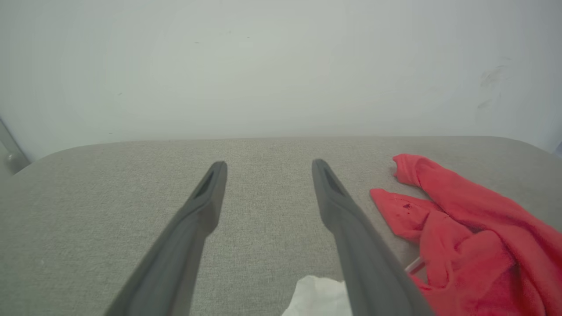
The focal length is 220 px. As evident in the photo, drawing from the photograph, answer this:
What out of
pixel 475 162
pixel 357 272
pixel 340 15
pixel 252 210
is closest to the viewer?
pixel 357 272

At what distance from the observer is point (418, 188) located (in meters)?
0.305

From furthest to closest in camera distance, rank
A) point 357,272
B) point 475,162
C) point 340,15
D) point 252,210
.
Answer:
1. point 340,15
2. point 475,162
3. point 252,210
4. point 357,272

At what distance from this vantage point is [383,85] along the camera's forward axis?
23.31 inches

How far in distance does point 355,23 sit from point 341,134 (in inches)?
11.69

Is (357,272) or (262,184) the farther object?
(262,184)

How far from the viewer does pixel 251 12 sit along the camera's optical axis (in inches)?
18.52

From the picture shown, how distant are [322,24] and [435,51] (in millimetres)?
325

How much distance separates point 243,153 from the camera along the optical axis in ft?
1.228

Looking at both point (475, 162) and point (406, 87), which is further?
point (406, 87)

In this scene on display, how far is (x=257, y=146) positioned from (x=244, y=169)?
0.081 meters

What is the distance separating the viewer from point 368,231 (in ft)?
0.219

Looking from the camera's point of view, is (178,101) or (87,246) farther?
(178,101)

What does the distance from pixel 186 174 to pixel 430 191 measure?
13.40 inches

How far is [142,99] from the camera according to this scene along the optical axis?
540 mm

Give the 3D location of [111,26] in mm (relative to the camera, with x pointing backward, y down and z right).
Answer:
(-451, -273, -371)

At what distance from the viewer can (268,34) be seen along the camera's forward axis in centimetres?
49.6

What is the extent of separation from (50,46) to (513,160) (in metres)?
1.014

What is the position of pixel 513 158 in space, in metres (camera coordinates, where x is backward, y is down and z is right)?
(-0.406, 0.015, 0.466)

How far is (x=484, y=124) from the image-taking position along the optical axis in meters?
0.702

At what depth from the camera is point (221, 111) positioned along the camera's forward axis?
1.894 ft

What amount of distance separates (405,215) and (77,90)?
73.5cm

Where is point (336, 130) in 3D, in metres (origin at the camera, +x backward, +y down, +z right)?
(-0.647, -0.063, 0.167)
